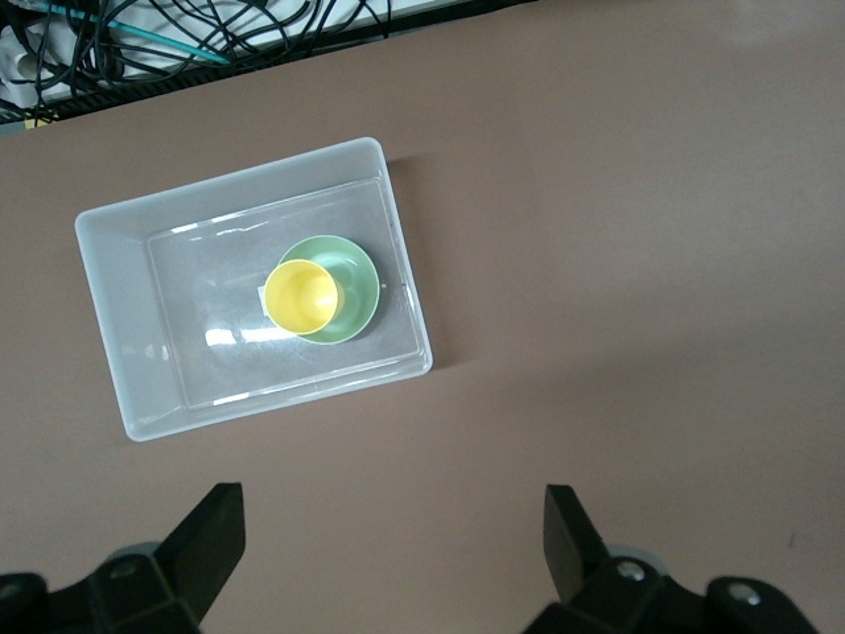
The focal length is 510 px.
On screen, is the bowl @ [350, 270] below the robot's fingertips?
no
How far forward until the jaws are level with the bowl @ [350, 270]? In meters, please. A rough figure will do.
~0.43 meters
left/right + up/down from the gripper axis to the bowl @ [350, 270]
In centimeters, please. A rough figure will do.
8 centimeters left, then 8 centimeters up
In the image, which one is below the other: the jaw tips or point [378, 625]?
point [378, 625]
